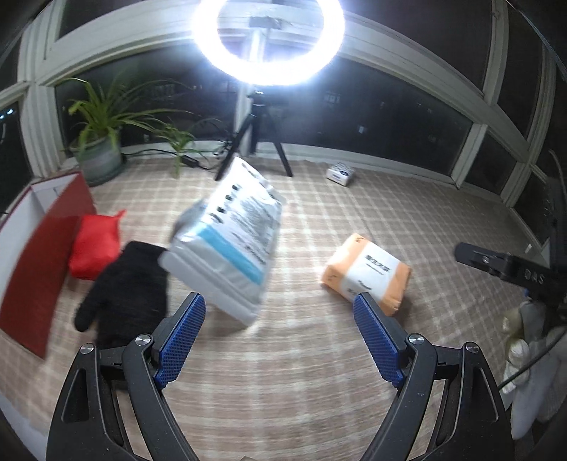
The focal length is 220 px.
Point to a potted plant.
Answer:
(99, 142)

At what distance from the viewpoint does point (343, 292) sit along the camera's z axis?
269 millimetres

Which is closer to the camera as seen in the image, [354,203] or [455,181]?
[354,203]

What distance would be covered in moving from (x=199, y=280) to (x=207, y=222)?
6.4 centimetres

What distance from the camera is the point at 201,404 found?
0.162 meters

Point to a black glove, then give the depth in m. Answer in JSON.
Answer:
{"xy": [129, 284], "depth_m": 0.216}

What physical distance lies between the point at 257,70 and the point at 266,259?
1.085 ft

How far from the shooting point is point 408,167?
0.660 meters

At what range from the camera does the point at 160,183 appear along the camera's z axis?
420 mm

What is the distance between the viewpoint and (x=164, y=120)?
1.450 feet

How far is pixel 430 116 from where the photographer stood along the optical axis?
53.6 centimetres

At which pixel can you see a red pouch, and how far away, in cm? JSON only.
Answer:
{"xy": [94, 245], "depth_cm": 22.7}

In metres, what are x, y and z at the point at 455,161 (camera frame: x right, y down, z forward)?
(0.766, -0.326, 0.676)

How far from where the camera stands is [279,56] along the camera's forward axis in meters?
0.382

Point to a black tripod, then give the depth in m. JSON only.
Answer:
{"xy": [253, 142], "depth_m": 0.511}

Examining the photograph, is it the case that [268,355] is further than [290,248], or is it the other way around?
[290,248]

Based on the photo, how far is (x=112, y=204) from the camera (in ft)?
1.160

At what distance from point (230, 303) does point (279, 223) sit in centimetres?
17.7

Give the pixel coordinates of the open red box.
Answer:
(39, 255)

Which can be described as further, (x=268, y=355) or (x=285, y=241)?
(x=285, y=241)

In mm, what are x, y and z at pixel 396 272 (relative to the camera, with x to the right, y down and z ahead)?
(159, 49, 264)

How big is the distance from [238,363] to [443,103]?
915 millimetres
